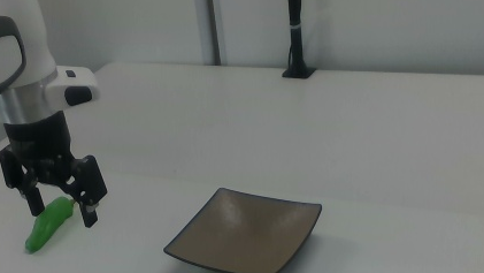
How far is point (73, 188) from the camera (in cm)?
90.8
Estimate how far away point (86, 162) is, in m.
0.88
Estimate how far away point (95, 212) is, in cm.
93.7
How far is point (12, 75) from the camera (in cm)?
75.6
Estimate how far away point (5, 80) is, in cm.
74.9
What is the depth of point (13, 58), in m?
0.75
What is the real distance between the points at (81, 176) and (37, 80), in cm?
13.4
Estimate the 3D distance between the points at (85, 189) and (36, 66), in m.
0.17
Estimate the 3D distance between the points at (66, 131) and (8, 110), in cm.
8.4
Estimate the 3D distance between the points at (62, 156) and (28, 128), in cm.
5.8
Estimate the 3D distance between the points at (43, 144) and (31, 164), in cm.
6.4
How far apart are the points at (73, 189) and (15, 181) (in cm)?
10.4
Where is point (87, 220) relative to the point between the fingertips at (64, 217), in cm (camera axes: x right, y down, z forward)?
3.8, 0.5, -3.4
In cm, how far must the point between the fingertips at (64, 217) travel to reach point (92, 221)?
5.6
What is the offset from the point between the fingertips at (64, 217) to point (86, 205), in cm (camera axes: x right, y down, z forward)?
3.9, -1.5, -4.8
